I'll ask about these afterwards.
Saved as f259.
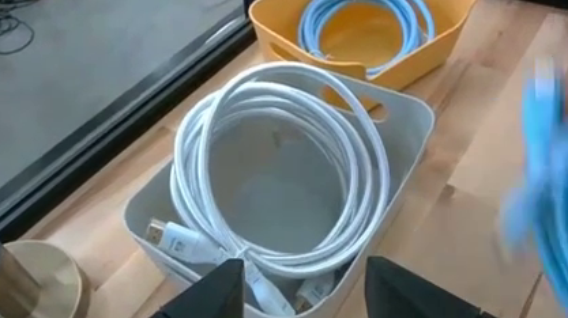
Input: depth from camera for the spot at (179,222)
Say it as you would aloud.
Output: thirty-one centimetres
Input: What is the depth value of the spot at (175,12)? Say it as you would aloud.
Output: two hundred forty-nine centimetres
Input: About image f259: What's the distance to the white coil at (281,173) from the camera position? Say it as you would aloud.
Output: thirty-nine centimetres
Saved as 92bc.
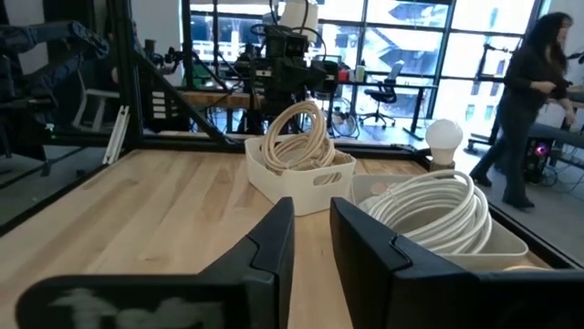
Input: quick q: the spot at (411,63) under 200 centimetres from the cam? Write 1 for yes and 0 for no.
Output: 0
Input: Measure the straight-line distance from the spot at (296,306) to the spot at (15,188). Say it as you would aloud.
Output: two hundred sixty-five centimetres
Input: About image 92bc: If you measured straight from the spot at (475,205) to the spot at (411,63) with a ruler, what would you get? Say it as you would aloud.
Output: four hundred thirty-seven centimetres
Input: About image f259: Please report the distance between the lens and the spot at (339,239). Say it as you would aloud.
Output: twenty-nine centimetres
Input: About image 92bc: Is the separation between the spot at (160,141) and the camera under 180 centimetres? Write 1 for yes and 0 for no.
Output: 1
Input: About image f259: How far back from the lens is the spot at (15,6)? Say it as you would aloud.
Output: two hundred sixty-seven centimetres
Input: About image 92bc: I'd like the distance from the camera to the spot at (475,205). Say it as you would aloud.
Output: thirty-two centimetres
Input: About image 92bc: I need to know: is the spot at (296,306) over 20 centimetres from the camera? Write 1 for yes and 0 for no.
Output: 1
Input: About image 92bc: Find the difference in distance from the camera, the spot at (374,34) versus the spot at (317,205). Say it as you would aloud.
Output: three hundred fifty-nine centimetres
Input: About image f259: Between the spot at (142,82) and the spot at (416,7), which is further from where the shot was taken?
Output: the spot at (142,82)
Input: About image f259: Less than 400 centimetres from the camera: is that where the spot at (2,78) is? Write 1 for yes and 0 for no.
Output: 1
